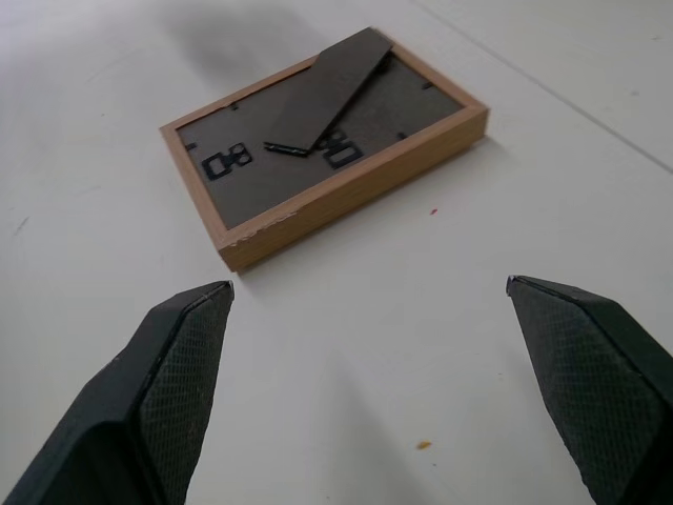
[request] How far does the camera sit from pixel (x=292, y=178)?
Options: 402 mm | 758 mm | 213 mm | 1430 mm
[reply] 213 mm
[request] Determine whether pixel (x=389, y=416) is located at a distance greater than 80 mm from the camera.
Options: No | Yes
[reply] Yes
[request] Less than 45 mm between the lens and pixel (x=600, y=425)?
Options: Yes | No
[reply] No
